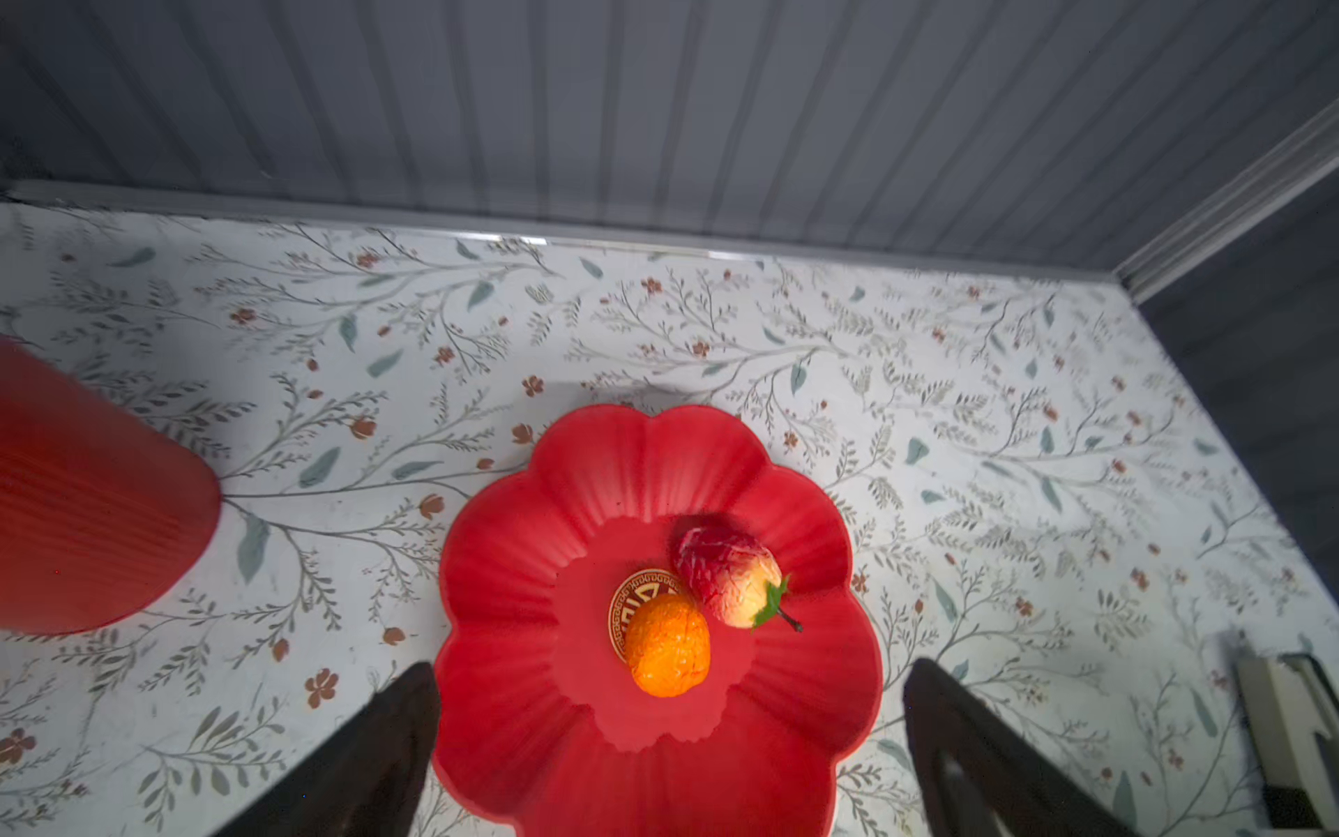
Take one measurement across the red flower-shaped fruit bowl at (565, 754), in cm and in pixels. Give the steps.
True size ≈ 23.7 cm
Opposite edges: (450, 621), (867, 621)
Size in the image = 867 - 450 = 417 px
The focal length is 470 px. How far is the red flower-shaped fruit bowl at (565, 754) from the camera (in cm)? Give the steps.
Distance from the camera = focal length × true size / size in the image = 470 × 23.7 / 417 = 26.7 cm
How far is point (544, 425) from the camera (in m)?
0.35
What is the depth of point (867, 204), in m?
0.50
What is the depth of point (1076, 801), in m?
0.06
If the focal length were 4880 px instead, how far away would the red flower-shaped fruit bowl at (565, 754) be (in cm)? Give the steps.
Distance from the camera = focal length × true size / size in the image = 4880 × 23.7 / 417 = 277.4 cm
